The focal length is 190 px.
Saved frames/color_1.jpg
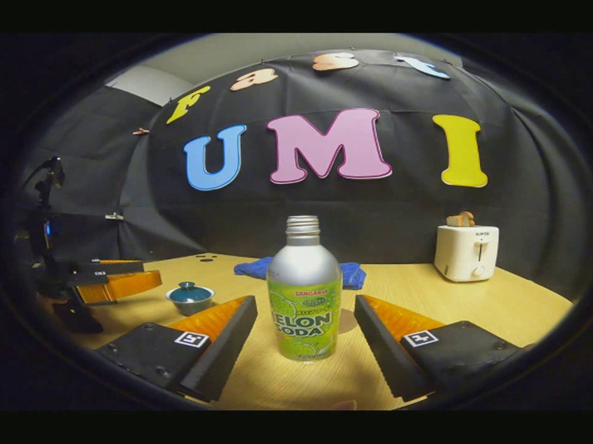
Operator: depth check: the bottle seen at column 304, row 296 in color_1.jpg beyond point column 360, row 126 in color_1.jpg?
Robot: No.
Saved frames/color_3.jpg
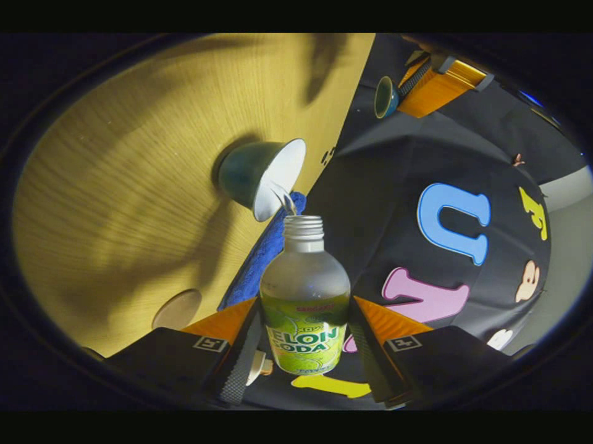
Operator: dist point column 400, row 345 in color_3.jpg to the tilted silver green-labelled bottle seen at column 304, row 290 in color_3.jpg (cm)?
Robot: 6.8 centimetres.
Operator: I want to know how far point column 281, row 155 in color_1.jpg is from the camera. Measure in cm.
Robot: 61.9 centimetres.
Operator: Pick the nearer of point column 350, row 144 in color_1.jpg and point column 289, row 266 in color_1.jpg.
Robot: Point column 289, row 266 in color_1.jpg.
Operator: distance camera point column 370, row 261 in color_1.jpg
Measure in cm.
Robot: 57.9 centimetres.
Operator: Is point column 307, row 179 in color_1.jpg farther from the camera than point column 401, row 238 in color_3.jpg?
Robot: Yes.
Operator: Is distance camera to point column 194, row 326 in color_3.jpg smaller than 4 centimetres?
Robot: No.
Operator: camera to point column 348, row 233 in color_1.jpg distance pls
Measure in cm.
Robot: 59.0 centimetres.
